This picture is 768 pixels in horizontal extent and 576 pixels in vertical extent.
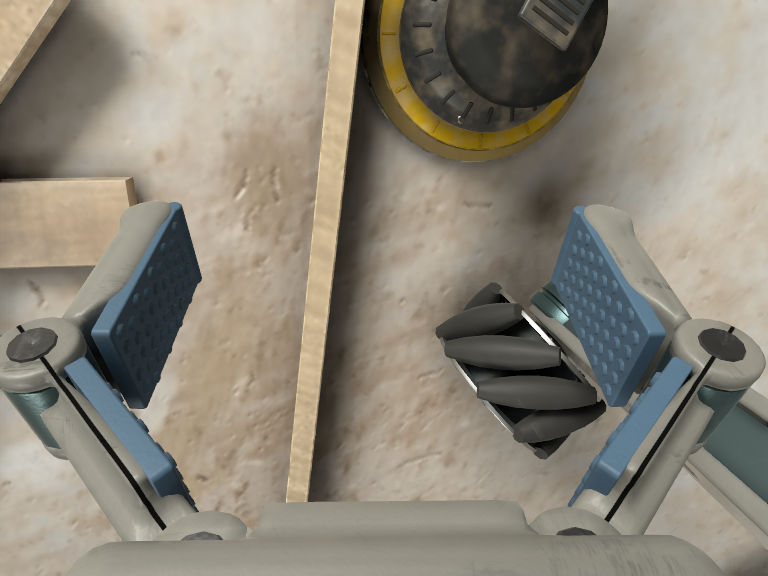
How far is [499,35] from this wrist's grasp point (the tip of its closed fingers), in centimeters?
15.9

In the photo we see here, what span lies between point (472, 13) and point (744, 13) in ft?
0.756

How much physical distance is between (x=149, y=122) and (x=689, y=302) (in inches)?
16.32

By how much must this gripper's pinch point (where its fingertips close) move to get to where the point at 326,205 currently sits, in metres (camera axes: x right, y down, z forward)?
(-0.032, -0.035, 0.161)

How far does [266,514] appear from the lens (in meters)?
0.061

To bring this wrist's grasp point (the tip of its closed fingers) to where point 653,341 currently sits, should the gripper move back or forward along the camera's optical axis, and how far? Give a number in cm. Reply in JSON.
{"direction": "back", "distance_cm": 3.8}

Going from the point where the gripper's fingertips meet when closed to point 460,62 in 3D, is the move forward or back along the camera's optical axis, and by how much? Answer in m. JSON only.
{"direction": "forward", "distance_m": 0.114}

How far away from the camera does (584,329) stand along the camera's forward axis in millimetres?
124

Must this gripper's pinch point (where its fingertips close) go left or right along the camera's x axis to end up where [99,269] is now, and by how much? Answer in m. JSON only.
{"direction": "left", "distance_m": 0.057}

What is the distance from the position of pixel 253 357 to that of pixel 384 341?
0.097 metres

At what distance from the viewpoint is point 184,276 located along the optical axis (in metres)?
0.129

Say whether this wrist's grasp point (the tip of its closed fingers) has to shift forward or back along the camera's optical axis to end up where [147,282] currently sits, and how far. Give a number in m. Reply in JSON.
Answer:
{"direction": "back", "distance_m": 0.028}

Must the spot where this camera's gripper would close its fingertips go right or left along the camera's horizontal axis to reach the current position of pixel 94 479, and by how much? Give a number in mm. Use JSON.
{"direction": "left", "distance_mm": 44}

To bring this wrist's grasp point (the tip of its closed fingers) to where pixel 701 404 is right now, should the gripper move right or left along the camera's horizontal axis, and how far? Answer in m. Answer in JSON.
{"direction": "right", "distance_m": 0.058}

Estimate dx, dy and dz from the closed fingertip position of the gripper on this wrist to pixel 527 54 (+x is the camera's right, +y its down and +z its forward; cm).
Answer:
(7.0, -9.9, 10.9)

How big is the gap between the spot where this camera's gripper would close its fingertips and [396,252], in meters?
0.229

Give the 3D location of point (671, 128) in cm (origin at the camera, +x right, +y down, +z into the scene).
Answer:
(20.1, -11.2, 36.1)

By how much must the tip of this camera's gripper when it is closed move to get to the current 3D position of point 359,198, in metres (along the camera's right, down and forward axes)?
(-0.015, -0.048, 0.213)

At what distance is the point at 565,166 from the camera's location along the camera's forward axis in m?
0.360

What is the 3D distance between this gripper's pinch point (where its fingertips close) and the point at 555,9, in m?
0.157
